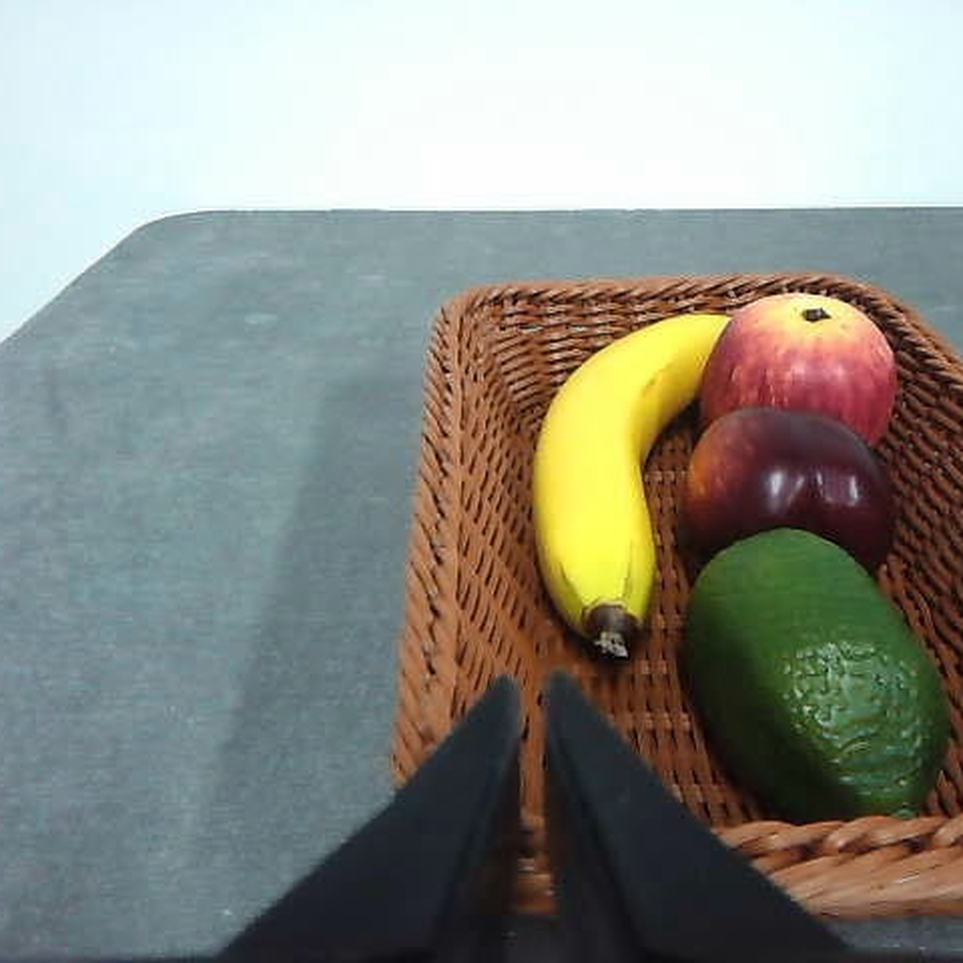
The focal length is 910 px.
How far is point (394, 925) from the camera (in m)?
0.07
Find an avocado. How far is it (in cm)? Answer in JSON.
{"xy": [813, 673], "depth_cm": 21.3}
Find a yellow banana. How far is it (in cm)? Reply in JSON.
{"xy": [602, 474], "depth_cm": 29.1}
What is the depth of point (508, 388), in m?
0.39
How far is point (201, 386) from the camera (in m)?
0.45
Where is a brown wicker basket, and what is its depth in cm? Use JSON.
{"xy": [458, 522], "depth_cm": 25.5}
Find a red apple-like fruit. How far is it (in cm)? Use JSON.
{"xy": [801, 358], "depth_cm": 31.3}
